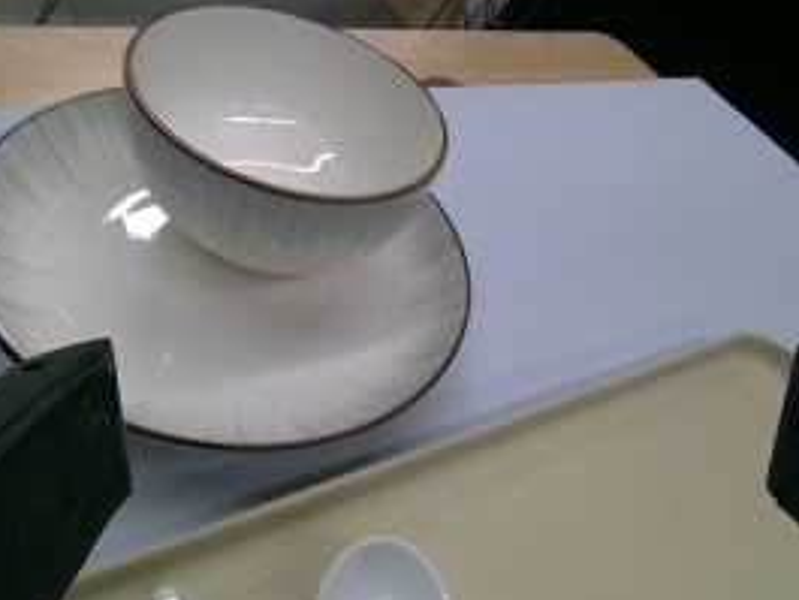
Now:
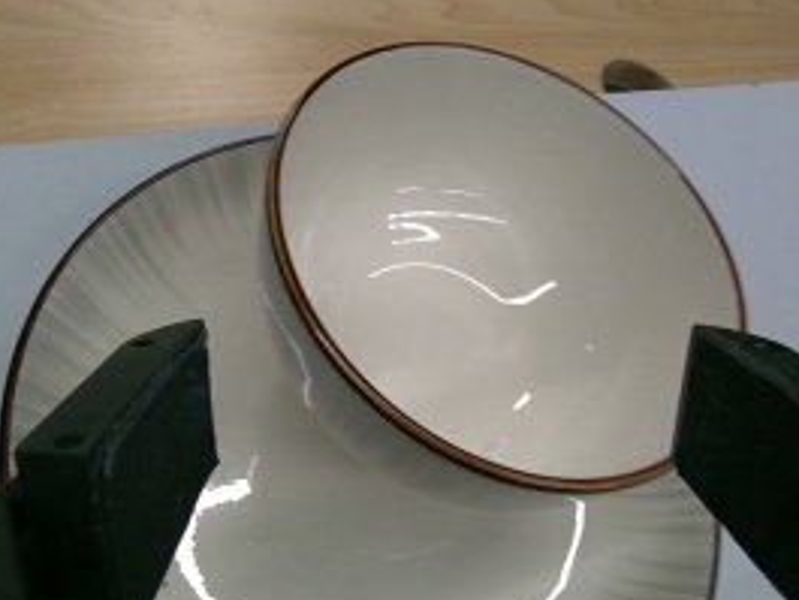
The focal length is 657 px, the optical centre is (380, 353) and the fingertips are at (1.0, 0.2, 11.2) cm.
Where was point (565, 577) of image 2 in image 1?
[371, 352]
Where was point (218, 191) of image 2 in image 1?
[107, 119]
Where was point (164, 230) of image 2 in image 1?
[67, 139]
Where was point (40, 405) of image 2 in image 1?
out of view
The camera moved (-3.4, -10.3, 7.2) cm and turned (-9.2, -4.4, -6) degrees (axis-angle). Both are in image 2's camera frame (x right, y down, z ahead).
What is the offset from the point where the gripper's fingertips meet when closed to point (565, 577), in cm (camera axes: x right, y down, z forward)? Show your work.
Match in image 1: (371, 352)
Lens distortion: small
Without the rotation = (371, 352) rotated by (9.2, 4.4, 6) degrees = (427, 247)
Parallax in y = 247 - 577 = -330 px
Pixels from centre = 247 - 353 = -106 px
Depth = (focal length · move down - pixels from centre · move ahead) / parallax = (657 · (-10.3) - (-106) · 7.2) / (-330) = (-6767.1 - (-763.2)) / (-330) = -6003.9 / (-330) = 18.2 cm
Right of the camera = (x - centre x) · depth / focal length = (565 - 380) · 18.2 / 657 = 5.1 cm
Down from the camera = (y - centre y) · depth / focal length = (577 - 353) · 18.2 / 657 = 6.2 cm
From the fingertips = (right, down, depth) - fingertips = (5.1, 6.2, 18.2) - (1.0, 0.2, 11.2) = (4.1, 6.0, 7.0) cm
If I closed now, would that point be between the fingertips? no
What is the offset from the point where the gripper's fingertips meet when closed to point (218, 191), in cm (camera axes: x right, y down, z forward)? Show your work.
Match in image 1: (107, 119)
Lens distortion: small
Without the rotation = (107, 119) rotated by (9.2, 4.4, 6) degrees = (179, -26)
Parallax in y = -26 - 191 = -217 px
Pixels from centre = -26 - 353 = -379 px
Depth = (focal length · move down - pixels from centre · move ahead) / parallax = (657 · (-10.3) - (-379) · 7.2) / (-217) = (-6767.1 - (-2728.8)) / (-217) = -4038.3 / (-217) = 18.6 cm
Right of the camera = (x - centre x) · depth / focal length = (218 - 380) · 18.6 / 657 = -4.6 cm
Down from the camera = (y - centre y) · depth / focal length = (191 - 353) · 18.6 / 657 = -4.6 cm
From the fingertips = (right, down, depth) - fingertips = (-4.6, -4.6, 18.6) - (1.0, 0.2, 11.2) = (-5.6, -4.8, 7.4) cm
If I closed now, would that point be between the fingertips? no
